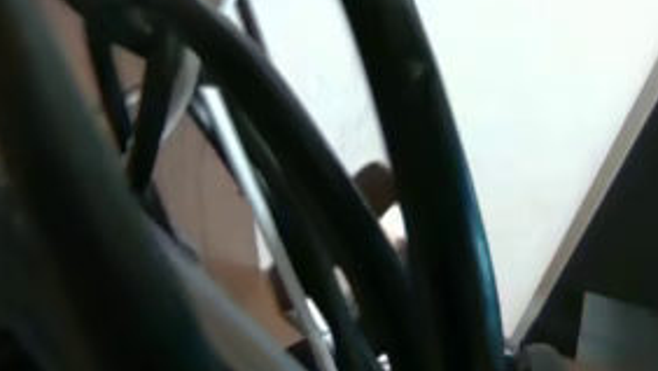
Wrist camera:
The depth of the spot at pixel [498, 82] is 61.3 cm.
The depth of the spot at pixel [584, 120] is 61.7 cm.
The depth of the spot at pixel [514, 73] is 59.6 cm.
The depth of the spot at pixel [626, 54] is 54.5 cm.
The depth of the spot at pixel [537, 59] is 57.7 cm.
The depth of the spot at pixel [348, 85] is 67.5 cm.
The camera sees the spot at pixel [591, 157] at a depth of 65.0 cm.
